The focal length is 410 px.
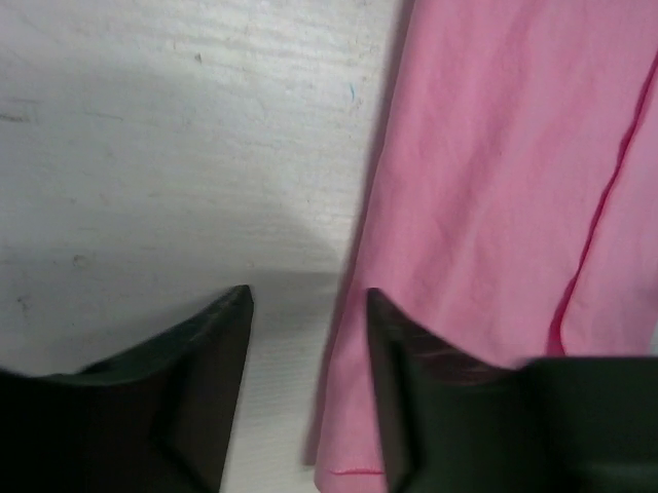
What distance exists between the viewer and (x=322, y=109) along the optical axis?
13.8 centimetres

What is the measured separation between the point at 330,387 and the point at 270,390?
2.6 centimetres

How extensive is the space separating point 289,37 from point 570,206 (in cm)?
15.5

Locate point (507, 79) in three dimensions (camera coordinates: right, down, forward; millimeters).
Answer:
(74, -68, 159)

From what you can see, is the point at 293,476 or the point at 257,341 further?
the point at 293,476

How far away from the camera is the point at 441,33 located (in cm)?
14.4

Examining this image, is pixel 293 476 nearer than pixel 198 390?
No

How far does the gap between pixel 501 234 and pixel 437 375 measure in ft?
0.441

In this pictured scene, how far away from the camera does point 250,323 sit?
0.496 ft

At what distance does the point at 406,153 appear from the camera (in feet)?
0.504

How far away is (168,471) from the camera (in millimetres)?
77

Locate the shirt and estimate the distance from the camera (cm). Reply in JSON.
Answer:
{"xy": [504, 185], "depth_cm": 17.6}

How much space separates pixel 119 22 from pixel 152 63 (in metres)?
0.012

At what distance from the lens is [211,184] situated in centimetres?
13.3

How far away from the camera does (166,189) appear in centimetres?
12.8

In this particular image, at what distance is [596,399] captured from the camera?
3.3 centimetres

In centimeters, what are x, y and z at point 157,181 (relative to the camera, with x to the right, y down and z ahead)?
(-5.1, -2.2, 12.6)
